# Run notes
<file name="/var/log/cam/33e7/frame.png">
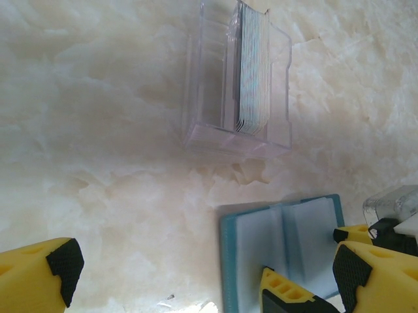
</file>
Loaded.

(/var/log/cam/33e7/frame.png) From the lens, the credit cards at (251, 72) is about seventeen centimetres away.
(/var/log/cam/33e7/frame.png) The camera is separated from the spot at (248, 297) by twenty-two centimetres.
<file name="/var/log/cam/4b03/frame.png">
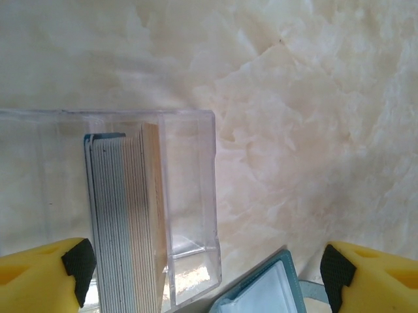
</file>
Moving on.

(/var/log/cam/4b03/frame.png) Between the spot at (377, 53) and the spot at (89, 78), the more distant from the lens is the spot at (377, 53).
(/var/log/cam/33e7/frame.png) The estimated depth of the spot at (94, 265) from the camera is seventeen centimetres.
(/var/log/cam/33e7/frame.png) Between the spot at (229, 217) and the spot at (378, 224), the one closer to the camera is the spot at (378, 224).
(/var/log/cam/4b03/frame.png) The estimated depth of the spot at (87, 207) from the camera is sixteen centimetres.
